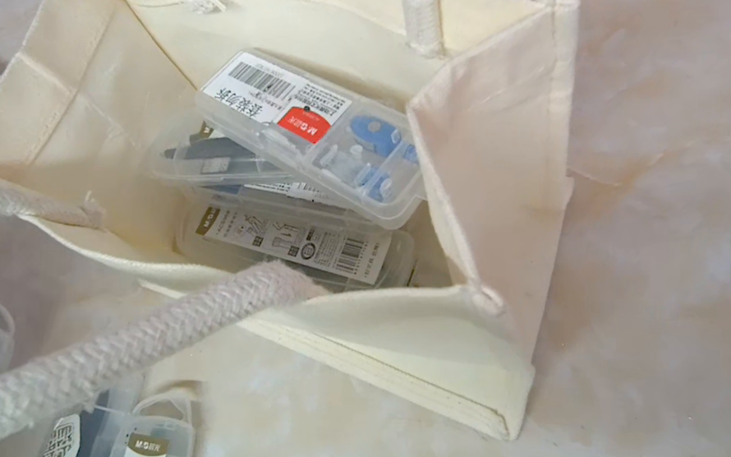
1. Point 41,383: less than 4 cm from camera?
No.
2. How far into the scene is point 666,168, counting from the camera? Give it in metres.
0.286 m.
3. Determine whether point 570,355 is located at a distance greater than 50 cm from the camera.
No.
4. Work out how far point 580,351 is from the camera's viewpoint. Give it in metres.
0.261 m.
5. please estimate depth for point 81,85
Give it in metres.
0.253 m.
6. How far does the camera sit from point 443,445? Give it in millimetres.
259 mm.
